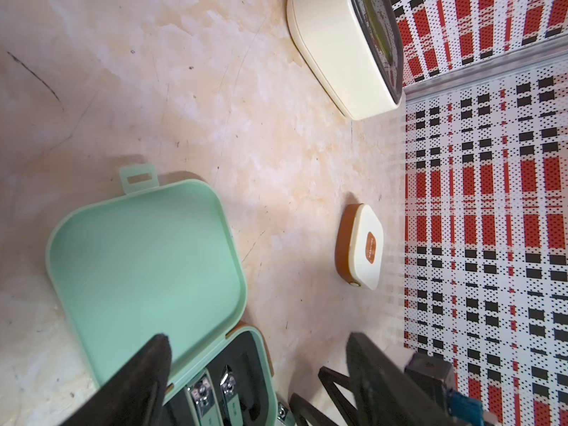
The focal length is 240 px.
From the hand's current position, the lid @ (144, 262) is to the left.
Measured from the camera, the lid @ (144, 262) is 145 millimeters away.
